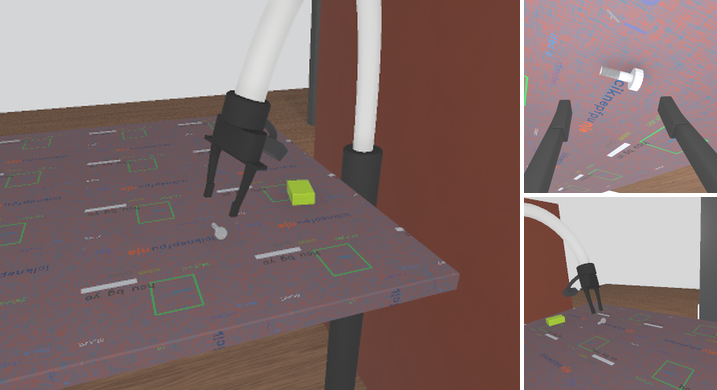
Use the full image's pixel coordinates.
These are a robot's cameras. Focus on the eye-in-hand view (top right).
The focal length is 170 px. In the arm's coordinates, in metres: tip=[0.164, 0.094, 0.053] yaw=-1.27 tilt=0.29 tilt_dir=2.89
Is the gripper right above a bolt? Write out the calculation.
Bolt: at (631, 78)
Going straight down, the gripper lands at: (618, 60)
Error right in the image ~ 0.011 m
Error up in the image ~ -0.008 m
Image right, in the arm's axes = (cos(yaw), sin(yaw)) = (cos(-1.27), sin(-1.27)) = (0.296, -0.955)
Image up, in the arm's axes = (-sin(yaw), cos(yaw)) = (0.955, 0.296)
Move = error right * image right + error up * image up = 0.011 * (0.296, -0.955) + (-0.008) * (0.955, 0.296) = (-0.004, -0.013) m
New position = tip + move = (0.164, 0.094) + (-0.004, -0.013) = (0.160, 0.081) m
Distance to move = sqrt((-0.004)**2 + (-0.013)**2) = 0.014 m
Lined up (within 0.02 m)? 0.014 < 0.02, so yes
